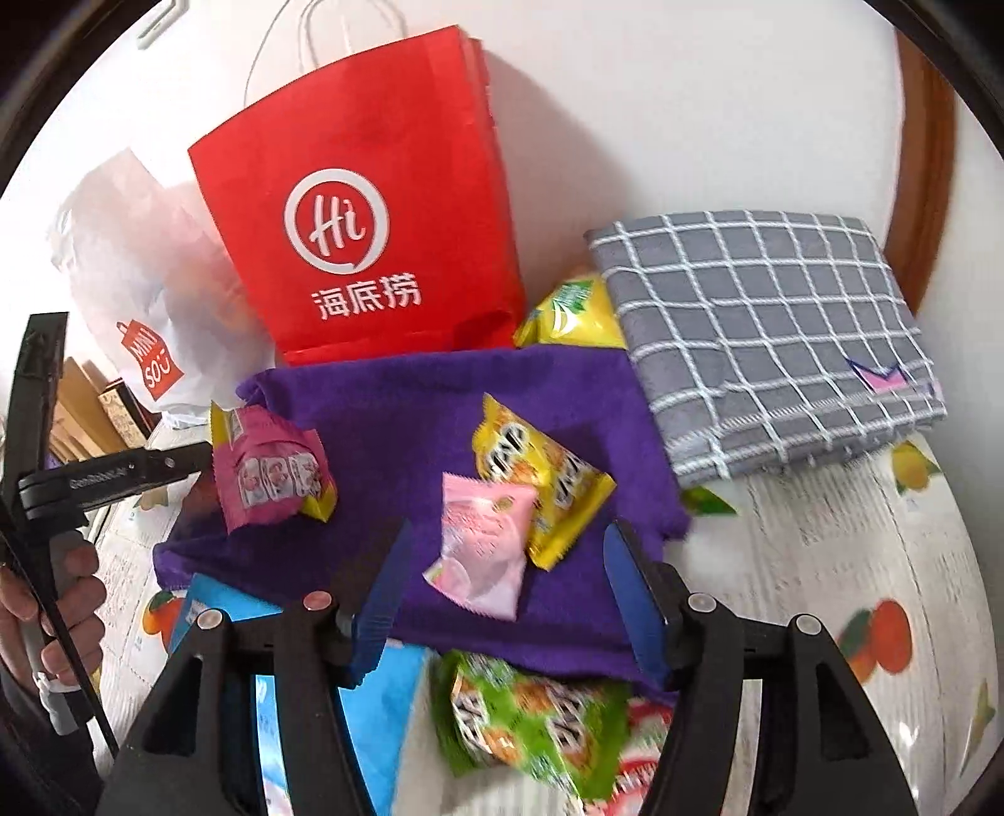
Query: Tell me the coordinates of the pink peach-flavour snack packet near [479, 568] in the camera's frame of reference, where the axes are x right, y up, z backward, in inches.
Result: (-0.6, -2.7, -7.2)
